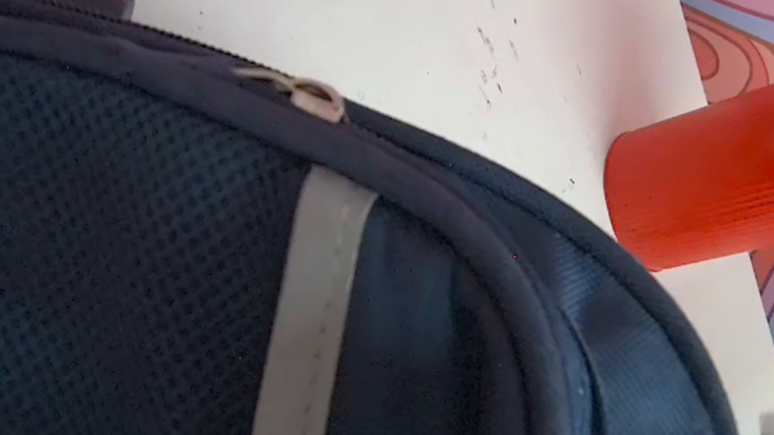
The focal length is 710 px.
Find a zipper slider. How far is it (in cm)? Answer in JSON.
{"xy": [310, 96], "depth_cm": 11.1}
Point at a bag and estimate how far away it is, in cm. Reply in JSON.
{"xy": [51, 399], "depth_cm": 10.1}
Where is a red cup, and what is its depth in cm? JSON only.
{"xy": [747, 175], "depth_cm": 45.6}
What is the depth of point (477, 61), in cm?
45.5
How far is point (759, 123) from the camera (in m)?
0.453
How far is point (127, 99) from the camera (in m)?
0.105
